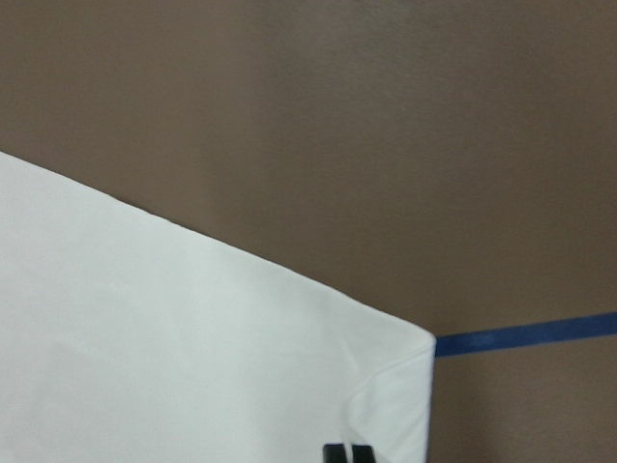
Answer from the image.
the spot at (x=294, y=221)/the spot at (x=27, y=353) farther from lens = spot at (x=27, y=353)
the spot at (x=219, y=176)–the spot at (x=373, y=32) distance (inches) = 4.2
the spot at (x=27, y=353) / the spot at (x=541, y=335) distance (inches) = 11.1
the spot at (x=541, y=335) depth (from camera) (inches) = 8.2
